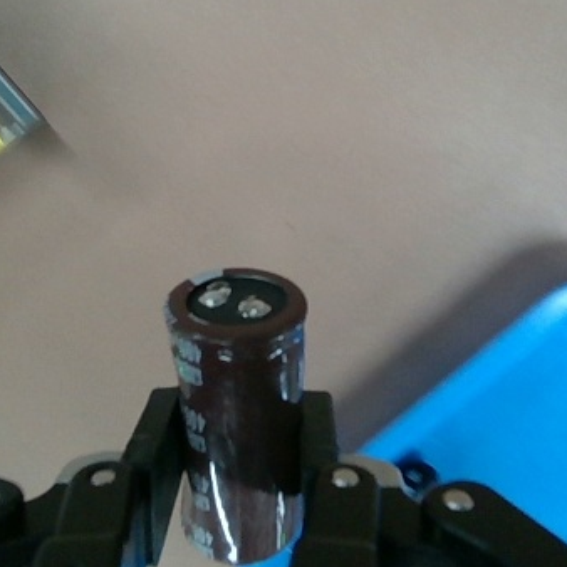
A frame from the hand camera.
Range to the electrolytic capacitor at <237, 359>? About 13 cm.
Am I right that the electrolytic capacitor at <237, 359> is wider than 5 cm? No.
